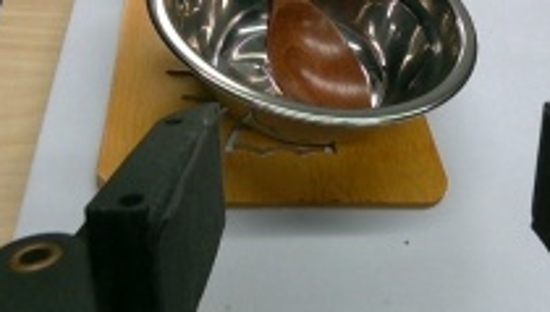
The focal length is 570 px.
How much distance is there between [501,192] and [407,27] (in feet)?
0.286

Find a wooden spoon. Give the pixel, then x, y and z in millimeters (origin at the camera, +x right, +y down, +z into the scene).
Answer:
[286, 9], at (6, -65, 248)

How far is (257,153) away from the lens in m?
0.233

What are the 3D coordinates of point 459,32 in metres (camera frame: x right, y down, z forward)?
(0.078, -0.052, 0.231)

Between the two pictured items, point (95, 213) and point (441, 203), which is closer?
point (95, 213)

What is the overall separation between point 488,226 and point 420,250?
0.034 meters

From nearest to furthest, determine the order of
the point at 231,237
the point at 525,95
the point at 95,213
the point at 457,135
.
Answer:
the point at 95,213 → the point at 231,237 → the point at 457,135 → the point at 525,95

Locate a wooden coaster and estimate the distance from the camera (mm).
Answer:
[331,169], 234 mm

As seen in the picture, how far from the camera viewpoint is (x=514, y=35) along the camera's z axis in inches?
12.70

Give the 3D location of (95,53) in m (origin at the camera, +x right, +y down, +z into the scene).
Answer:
(-0.080, -0.046, 0.262)

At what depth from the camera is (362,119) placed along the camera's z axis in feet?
0.617

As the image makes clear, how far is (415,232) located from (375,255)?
0.069ft

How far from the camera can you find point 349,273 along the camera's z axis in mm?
210

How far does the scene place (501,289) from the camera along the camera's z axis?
0.702 feet

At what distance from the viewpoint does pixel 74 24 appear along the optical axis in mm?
273

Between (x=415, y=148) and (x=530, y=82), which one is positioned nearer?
(x=415, y=148)

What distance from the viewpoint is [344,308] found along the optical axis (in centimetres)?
20.1

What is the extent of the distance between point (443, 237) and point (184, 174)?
166mm

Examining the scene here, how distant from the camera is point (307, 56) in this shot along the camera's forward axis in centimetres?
24.3
